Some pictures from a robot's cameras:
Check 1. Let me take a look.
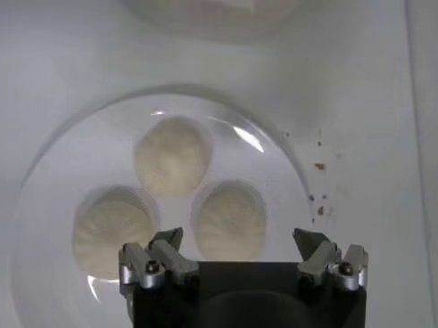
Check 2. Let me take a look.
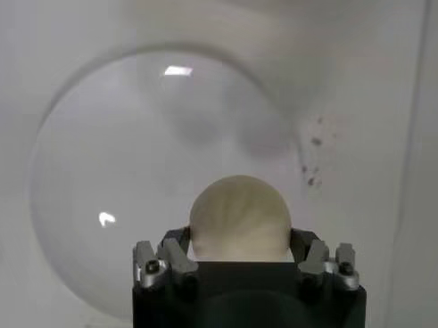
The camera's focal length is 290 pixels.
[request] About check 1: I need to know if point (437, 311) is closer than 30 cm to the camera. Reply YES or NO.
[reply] NO
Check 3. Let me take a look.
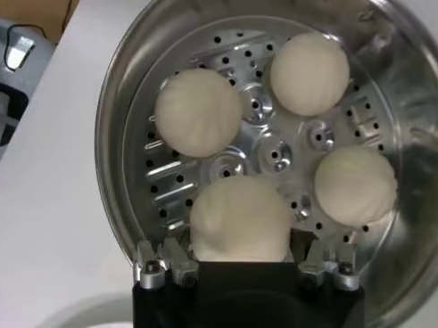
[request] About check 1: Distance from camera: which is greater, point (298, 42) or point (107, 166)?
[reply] point (298, 42)
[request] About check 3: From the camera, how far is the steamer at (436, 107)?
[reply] 23.9 cm
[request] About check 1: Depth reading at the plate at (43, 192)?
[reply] 29.9 cm
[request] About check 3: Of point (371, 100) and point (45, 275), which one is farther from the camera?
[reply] point (45, 275)
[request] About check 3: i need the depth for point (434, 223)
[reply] 23.2 cm
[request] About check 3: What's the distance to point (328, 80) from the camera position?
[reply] 25.3 cm
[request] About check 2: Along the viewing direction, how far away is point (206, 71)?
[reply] 34.3 cm
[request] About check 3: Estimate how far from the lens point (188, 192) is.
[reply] 26.4 cm
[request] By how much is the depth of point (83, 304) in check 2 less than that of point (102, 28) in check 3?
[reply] 7.4 cm
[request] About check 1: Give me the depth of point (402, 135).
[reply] 39.7 cm
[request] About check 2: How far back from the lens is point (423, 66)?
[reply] 42.6 cm
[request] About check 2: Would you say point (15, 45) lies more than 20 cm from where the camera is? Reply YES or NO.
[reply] YES
